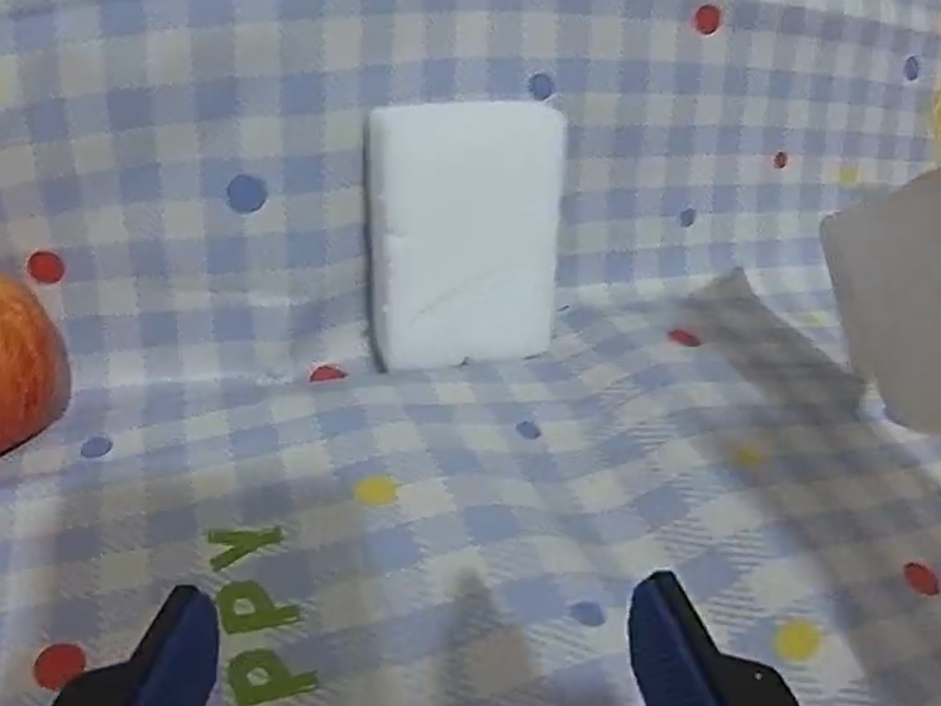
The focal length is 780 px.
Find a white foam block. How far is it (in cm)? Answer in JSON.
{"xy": [462, 177], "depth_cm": 26.9}
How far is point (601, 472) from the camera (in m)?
0.251
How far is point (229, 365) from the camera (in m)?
0.307
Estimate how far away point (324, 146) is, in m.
0.270
